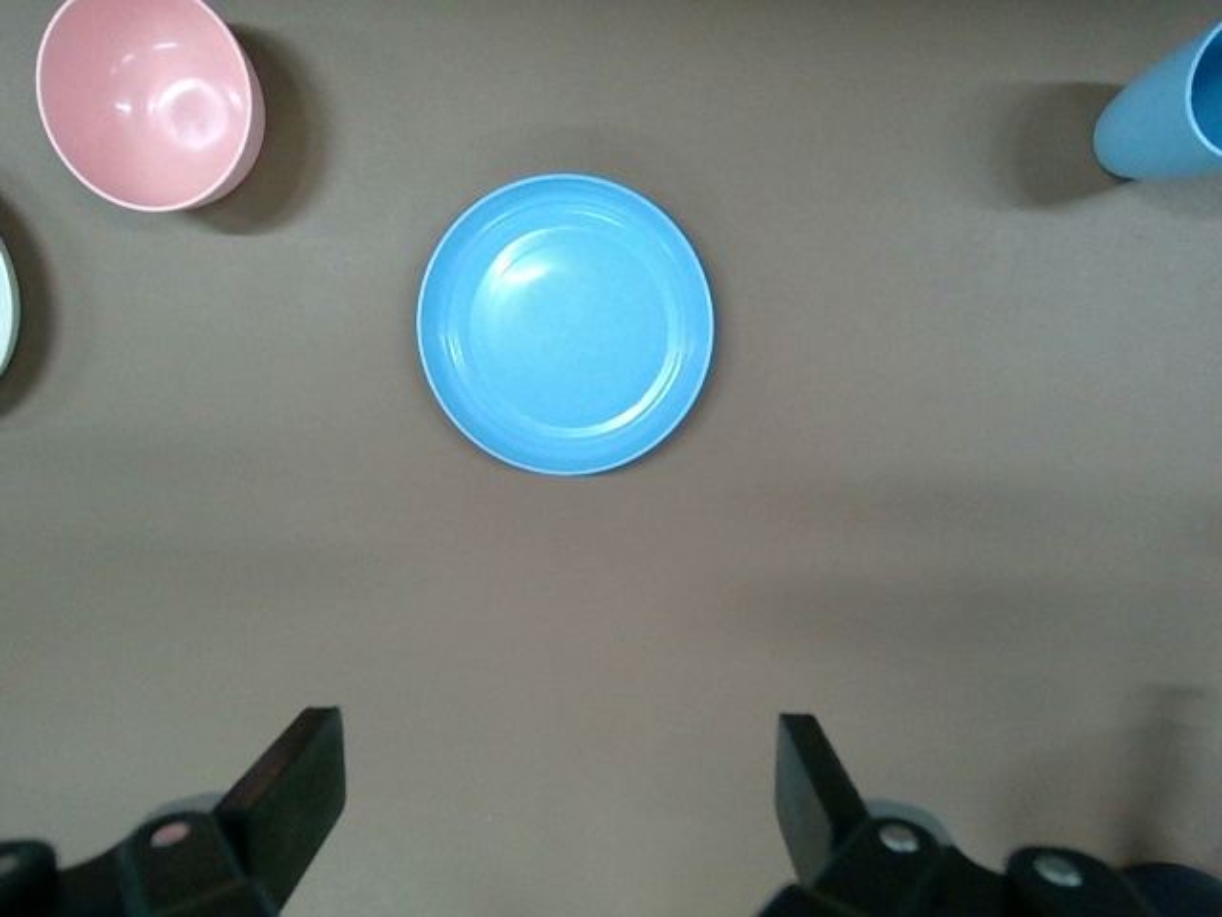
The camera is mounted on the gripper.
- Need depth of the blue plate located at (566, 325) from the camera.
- 51.3 cm.
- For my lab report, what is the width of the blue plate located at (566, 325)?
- 20.2 cm.
